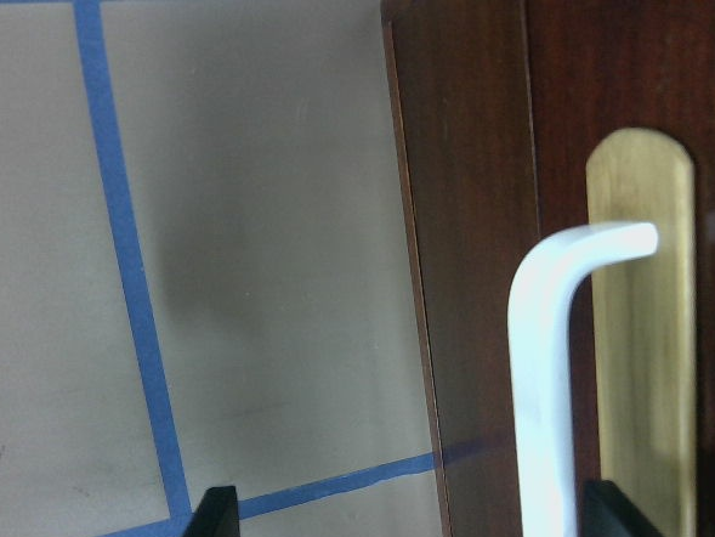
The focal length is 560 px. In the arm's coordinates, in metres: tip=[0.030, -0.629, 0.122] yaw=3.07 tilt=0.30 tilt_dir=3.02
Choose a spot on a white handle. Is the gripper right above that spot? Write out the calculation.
White handle: pixel (551, 270)
Going straight down, the gripper lands at: (314, 380)
Error right in the picture ≈ 0.019 m
Error up in the picture ≈ 0.067 m
Picture right, in the arm's axes = (cos(yaw), sin(yaw)) = (cos(3.07), sin(3.07)) = (-0.997, 0.072)
Picture up, in the arm's axes = (-sin(yaw), cos(yaw)) = (-0.072, -0.997)
Move = error right · picture right + error up · picture up = 0.019 · (-0.997, 0.072) + 0.067 · (-0.072, -0.997) = (-0.024, -0.065) m
Target = tip + move = (0.030, -0.629) + (-0.024, -0.065) = (0.006, -0.694) m
Length of the move = √((-0.024)² + (-0.065)²) = 0.069 m
Lined up (within 0.02 m)? 0.069 ≥ 0.02, so no
